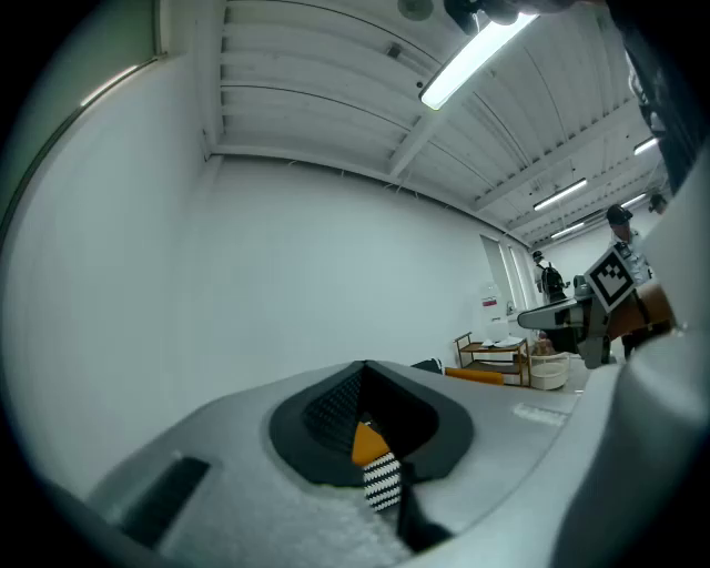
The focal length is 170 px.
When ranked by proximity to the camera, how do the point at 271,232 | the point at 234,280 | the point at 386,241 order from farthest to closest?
1. the point at 386,241
2. the point at 271,232
3. the point at 234,280

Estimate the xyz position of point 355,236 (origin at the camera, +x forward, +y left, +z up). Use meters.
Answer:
(1.528, 0.024, 0.380)

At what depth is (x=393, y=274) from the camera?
1.587 metres

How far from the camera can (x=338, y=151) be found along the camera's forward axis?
150.7cm

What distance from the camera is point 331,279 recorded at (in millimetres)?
1328

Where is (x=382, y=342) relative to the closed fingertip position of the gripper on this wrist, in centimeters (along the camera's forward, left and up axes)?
(124.7, -19.6, -49.7)

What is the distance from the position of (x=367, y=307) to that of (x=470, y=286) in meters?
1.638

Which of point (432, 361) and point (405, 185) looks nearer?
point (432, 361)

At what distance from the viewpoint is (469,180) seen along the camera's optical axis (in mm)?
1946

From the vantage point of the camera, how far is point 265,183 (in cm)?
129.8

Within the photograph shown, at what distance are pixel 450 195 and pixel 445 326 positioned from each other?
1.894 metres

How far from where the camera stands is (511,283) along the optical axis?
2913 millimetres

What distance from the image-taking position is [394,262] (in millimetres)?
1629

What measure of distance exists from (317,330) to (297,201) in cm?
112.0

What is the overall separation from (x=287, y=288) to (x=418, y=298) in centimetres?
122.9

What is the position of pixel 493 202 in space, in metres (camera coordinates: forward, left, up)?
(2.118, -2.162, 1.206)

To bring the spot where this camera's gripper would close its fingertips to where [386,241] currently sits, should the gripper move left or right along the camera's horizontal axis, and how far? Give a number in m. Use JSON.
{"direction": "right", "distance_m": 0.281}

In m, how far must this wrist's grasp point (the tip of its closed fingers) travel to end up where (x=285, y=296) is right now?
1.172

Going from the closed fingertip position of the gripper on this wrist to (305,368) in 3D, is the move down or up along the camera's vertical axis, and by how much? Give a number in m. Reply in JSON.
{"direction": "down", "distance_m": 0.594}

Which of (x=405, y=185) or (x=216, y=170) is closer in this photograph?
(x=216, y=170)

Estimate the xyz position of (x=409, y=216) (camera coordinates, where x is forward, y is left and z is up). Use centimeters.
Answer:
(191.6, -62.7, 73.8)

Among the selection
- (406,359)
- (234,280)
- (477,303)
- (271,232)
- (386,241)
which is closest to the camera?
(234,280)

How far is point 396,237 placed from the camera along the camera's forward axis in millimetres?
1731

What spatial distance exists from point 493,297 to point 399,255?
4.284ft

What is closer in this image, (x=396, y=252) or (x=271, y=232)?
(x=271, y=232)

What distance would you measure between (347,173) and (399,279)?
131.1cm

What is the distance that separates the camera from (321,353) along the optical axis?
3.750ft
